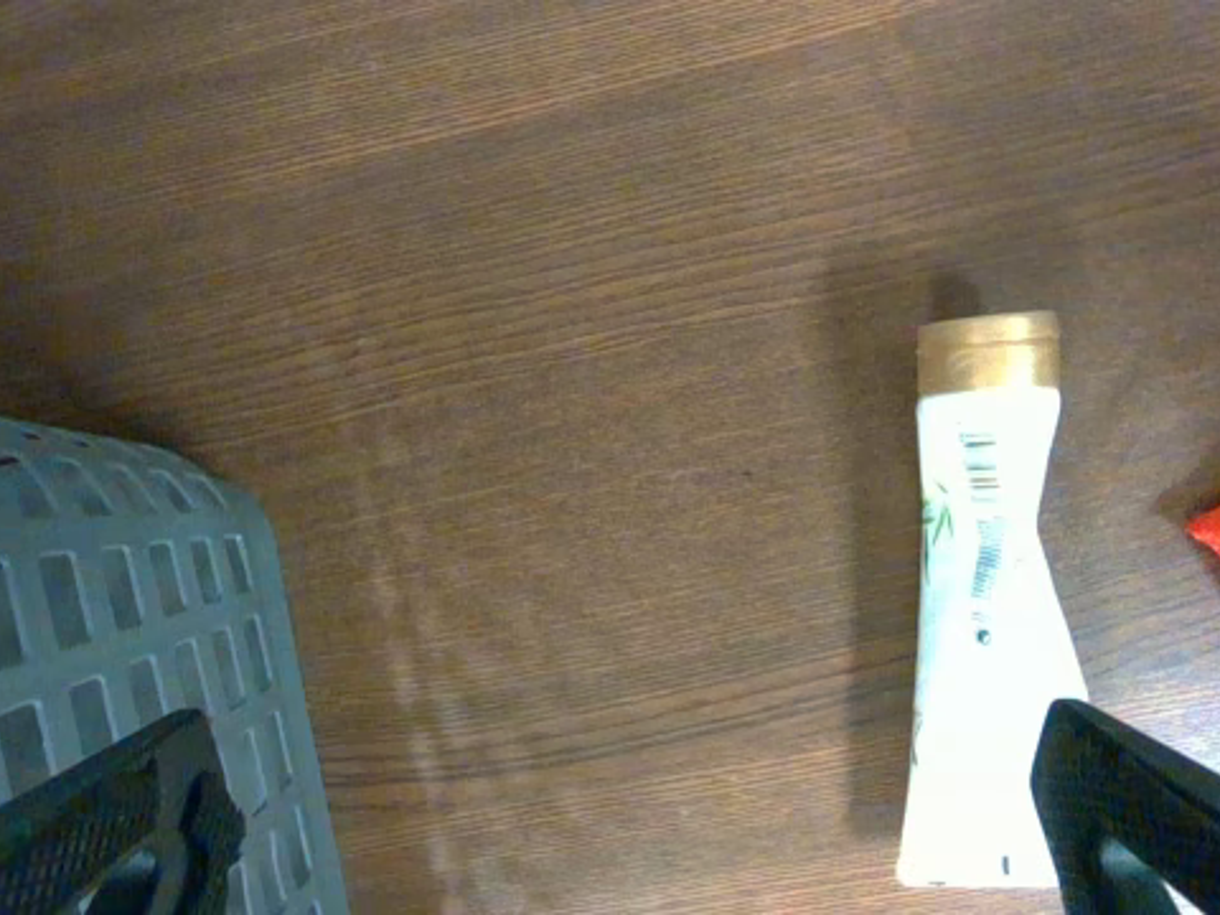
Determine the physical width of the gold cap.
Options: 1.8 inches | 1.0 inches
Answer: 1.0 inches
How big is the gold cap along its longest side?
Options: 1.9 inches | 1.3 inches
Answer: 1.9 inches
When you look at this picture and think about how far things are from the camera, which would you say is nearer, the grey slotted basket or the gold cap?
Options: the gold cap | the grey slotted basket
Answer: the grey slotted basket
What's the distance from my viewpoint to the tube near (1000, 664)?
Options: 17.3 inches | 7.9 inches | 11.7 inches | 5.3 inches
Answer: 11.7 inches
